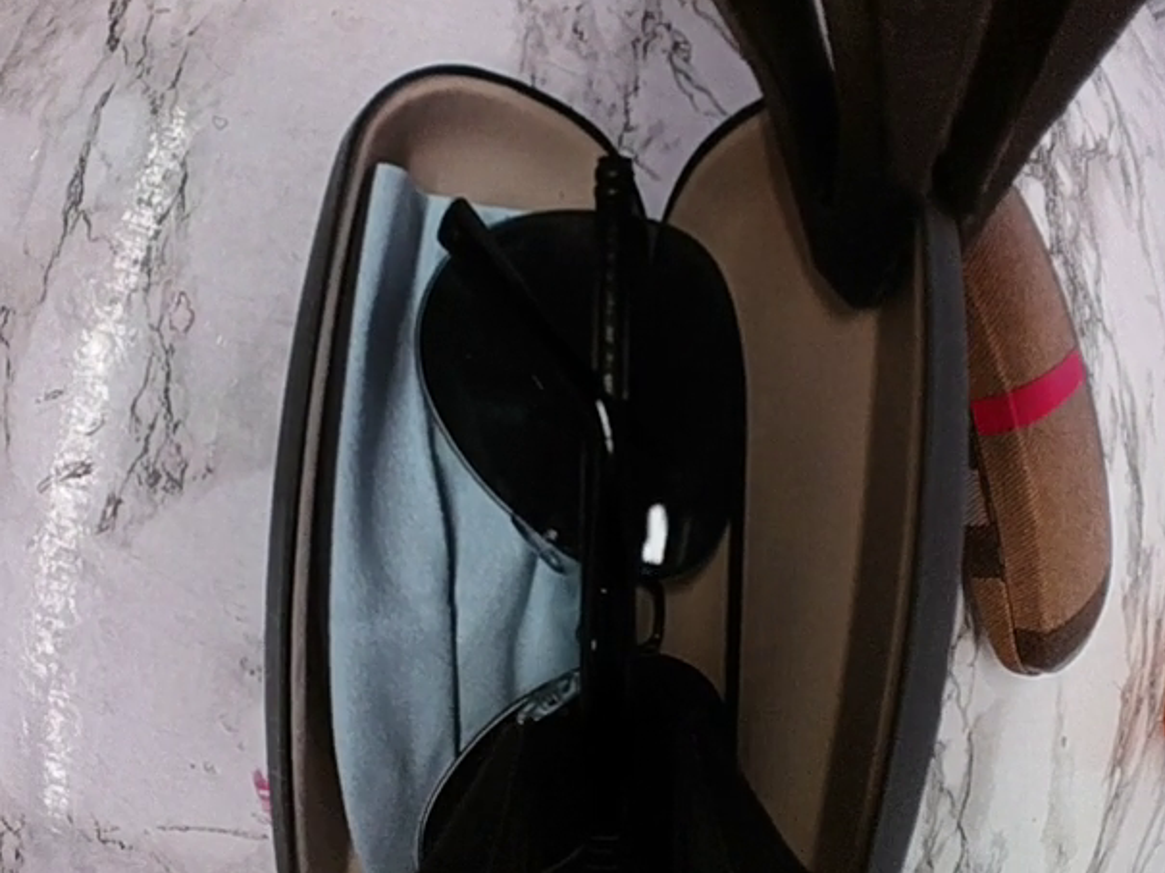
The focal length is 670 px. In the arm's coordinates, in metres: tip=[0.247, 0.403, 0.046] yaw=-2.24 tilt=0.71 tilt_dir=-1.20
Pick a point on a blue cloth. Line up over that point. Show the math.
Blue cloth: at (451, 621)
Where the gripper would land: (607, 752)
Error right in the image ≈ -0.021 m
Error up in the image ≈ 0.020 m
Image right, in the arm's axes = (cos(yaw), sin(yaw)) = (cos(-2.24), sin(-2.24)) = (-0.620, -0.784)
Image up, in the arm's axes = (-sin(yaw), cos(yaw)) = (0.784, -0.620)
Move = error right × image right + error up × image up = -0.021 × (-0.620, -0.784) + 0.020 × (0.784, -0.620) = (0.029, 0.004) m
Goal = tip + move = (0.247, 0.403) + (0.029, 0.004) = (0.276, 0.407) m
Distance to move = √(0.029² + 0.004²) = 0.029 m
Already lined up (within 0.02 m)? 0.029 ≥ 0.02, so no
